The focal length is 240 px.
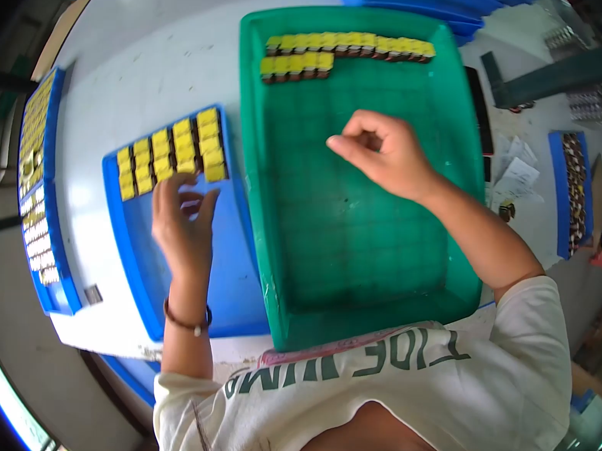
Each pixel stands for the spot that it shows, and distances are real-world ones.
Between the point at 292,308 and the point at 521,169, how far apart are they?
442 millimetres

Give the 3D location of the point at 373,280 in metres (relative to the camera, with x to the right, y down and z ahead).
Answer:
(0.106, 0.080, 0.330)

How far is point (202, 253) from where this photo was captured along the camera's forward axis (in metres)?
0.241

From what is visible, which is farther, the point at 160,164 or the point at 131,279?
the point at 131,279

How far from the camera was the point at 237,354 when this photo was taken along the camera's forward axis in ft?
1.171

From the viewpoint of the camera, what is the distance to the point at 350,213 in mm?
316

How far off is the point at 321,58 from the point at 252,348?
0.448 meters

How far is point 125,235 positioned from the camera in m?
0.309

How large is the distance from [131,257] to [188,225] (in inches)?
7.24

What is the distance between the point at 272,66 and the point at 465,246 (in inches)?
12.85

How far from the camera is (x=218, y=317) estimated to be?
0.340 metres

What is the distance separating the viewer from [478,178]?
234 mm

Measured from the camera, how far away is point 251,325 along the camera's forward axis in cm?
34.6

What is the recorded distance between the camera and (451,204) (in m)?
0.202

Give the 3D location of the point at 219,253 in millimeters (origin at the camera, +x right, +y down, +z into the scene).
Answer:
(-117, 41, 328)

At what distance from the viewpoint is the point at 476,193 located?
0.241 metres

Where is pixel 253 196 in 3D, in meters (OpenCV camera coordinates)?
(-0.048, -0.029, 0.238)

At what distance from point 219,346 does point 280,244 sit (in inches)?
8.67

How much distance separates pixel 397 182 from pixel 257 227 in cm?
14.6

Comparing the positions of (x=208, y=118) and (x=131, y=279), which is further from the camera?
(x=131, y=279)
